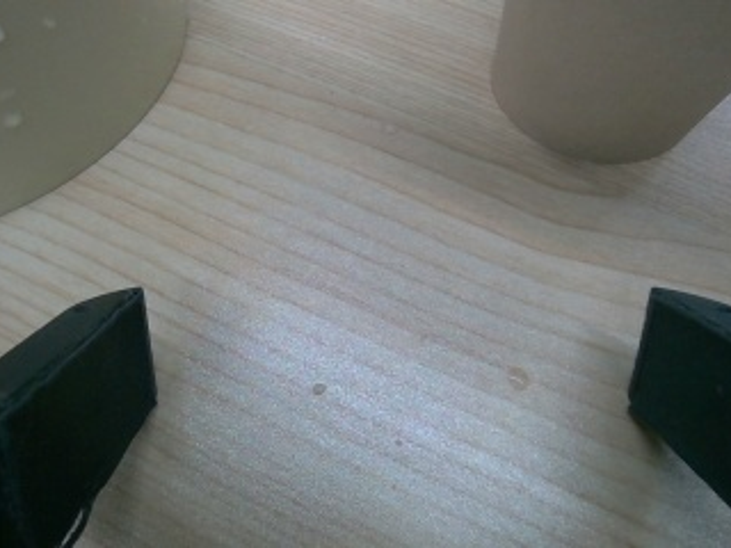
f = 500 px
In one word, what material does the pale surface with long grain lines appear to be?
wood

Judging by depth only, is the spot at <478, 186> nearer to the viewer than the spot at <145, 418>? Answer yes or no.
No.

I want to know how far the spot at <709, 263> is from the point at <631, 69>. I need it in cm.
My estimate is 4.9 centimeters.

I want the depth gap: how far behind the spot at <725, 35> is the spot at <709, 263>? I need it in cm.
Roughly 3.0 centimeters farther from the camera.

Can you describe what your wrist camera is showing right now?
Two dark gripper fingers are spread open above a pale wood-grain surface, with a round-edged olive-beige object at the upper left and a plain beige object that tapers downward at the upper right.

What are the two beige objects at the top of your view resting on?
a light wooden surface

